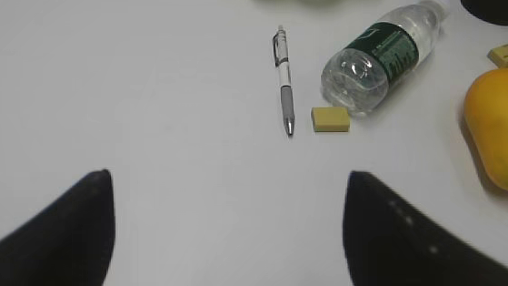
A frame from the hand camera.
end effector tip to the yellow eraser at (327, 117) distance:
12.2 inches
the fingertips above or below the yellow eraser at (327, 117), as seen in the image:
Below
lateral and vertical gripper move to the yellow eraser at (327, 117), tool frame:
3.9 inches right, then 4.2 inches down
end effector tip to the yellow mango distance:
13.8 inches
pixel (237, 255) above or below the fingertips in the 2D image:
Below
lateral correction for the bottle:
Right
